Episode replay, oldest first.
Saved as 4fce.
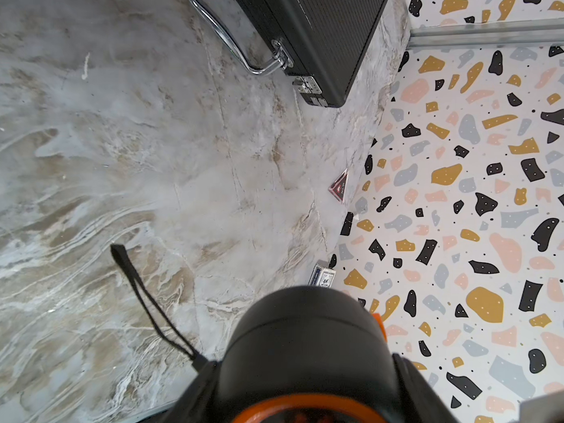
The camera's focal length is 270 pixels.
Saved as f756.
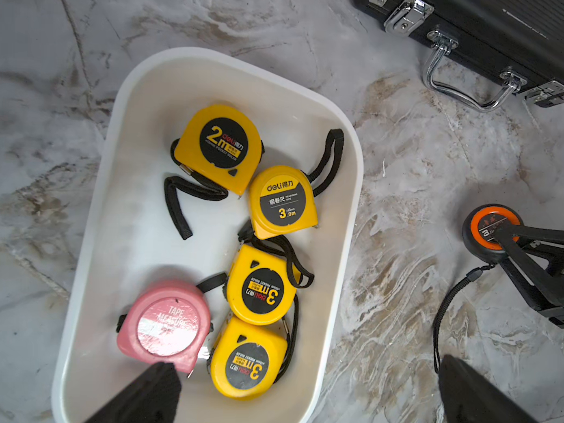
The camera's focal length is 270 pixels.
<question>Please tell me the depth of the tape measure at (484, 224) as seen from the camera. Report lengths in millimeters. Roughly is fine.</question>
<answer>283</answer>
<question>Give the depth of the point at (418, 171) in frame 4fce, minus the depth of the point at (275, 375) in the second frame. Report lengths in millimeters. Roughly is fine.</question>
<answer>358</answer>
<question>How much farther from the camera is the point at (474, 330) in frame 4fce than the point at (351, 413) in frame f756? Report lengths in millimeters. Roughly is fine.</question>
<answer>203</answer>
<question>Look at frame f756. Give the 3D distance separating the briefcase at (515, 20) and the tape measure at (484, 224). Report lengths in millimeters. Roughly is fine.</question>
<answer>186</answer>
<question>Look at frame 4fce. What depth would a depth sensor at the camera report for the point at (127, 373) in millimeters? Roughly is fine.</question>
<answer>306</answer>
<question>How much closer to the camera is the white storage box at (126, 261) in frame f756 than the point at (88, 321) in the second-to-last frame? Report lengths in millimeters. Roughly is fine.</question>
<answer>39</answer>
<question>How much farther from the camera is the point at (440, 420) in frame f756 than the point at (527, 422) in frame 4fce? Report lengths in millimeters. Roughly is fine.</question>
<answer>200</answer>
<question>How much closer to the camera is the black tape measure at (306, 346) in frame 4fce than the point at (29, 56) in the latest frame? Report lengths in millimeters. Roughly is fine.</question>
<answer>142</answer>
